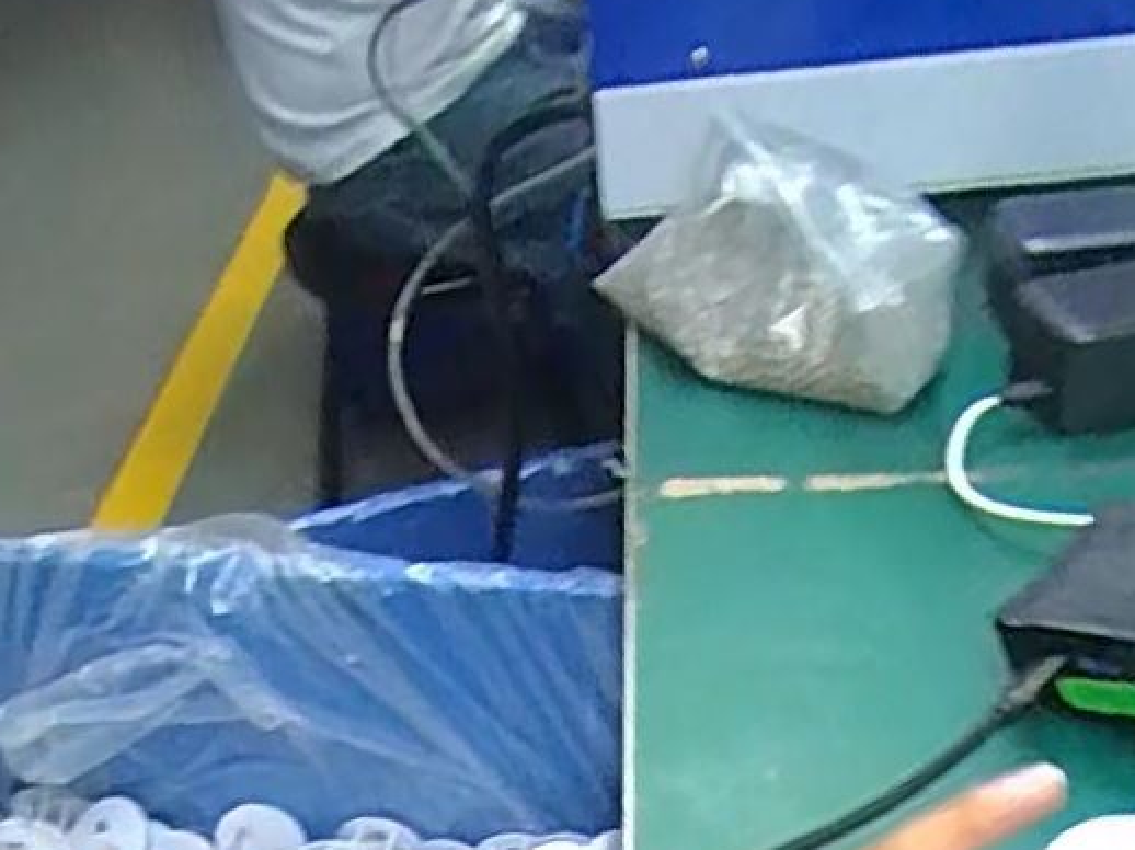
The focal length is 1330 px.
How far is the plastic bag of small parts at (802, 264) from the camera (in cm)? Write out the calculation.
Endpoints: (682, 195), (934, 375)
Physical span ~ 13.3 cm
Span in the image = sqrt((934 - 682)**2 + (375 - 195)**2) = 310 px
Distance = focal length * physical span / span in the image = 1330 * 13.3 / 310 = 57.1 cm
